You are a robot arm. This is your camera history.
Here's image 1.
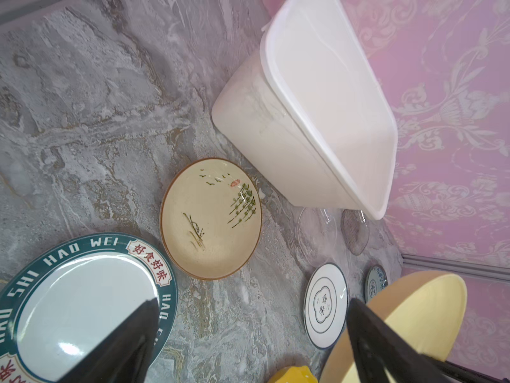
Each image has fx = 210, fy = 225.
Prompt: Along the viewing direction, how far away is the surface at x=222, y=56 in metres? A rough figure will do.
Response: Around 0.41 metres.

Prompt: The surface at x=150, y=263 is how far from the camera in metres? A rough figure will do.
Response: Around 0.29 metres.

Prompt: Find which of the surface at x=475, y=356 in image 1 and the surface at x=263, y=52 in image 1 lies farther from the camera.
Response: The surface at x=475, y=356 in image 1.

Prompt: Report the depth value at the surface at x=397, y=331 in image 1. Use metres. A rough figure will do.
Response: Around 0.24 metres.

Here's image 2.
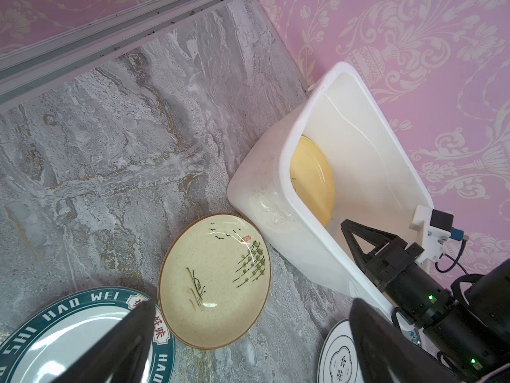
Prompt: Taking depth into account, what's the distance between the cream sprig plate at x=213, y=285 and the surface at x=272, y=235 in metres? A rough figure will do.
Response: Around 0.12 metres.

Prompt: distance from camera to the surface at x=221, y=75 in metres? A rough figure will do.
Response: Around 0.40 metres.

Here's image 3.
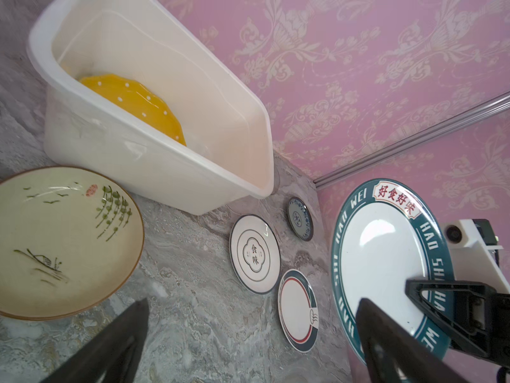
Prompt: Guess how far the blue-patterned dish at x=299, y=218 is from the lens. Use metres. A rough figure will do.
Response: Around 0.77 metres.

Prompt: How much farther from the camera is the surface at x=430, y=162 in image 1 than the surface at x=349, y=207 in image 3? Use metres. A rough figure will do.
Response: 0.38 metres.

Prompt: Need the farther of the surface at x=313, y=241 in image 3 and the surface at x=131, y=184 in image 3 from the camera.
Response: The surface at x=313, y=241 in image 3.

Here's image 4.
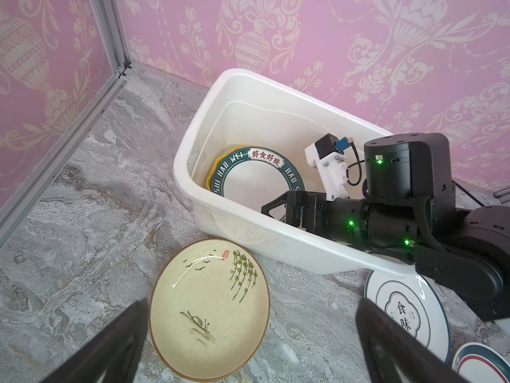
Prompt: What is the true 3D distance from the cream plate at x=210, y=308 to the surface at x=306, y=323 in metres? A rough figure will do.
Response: Around 0.17 metres.

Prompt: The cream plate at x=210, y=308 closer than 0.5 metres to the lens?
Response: Yes.

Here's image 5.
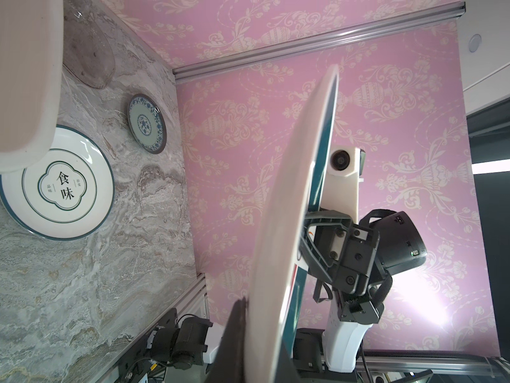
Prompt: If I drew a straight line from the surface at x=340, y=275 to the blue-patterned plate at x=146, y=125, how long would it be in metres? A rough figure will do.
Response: Around 0.59 metres.

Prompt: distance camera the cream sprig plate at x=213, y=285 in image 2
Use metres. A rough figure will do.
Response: Around 0.34 metres.

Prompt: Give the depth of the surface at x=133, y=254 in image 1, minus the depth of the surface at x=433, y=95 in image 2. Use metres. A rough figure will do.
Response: -0.14 metres.

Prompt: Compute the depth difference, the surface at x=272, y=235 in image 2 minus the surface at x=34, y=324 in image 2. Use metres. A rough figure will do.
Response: Around 0.13 metres.

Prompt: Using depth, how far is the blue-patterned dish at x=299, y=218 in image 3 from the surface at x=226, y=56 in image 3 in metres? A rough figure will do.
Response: Around 0.53 metres.

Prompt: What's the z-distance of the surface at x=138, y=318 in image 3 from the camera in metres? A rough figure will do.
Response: Around 0.09 metres.

